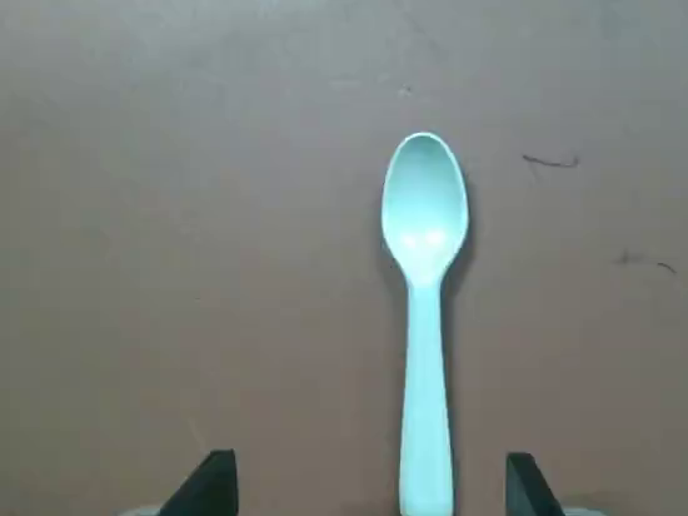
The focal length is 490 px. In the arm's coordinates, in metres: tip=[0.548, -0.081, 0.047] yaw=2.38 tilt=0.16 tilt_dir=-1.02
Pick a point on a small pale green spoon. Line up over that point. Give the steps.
Small pale green spoon: at (424, 327)
Going straight down, the gripper lands at: (396, 417)
Offset right in the image ≈ 0.012 m
Offset up in the image ≈ 0.038 m
Image right, in the arm's axes = (cos(yaw), sin(yaw)) = (cos(2.38), sin(2.38)) = (-0.724, 0.690)
Image up, in the arm's axes = (-sin(yaw), cos(yaw)) = (-0.690, -0.724)
Move = offset right * image right + offset up * image up = 0.012 * (-0.724, 0.690) + 0.038 * (-0.690, -0.724) = (-0.035, -0.019) m
New position = tip + move = (0.548, -0.081) + (-0.035, -0.019) = (0.513, -0.100) m
Distance to move = sqrt((-0.035)^2 + (-0.019)^2) = 0.040 m
Already lined up (within 0.02 m)? 0.040 >= 0.02, so no
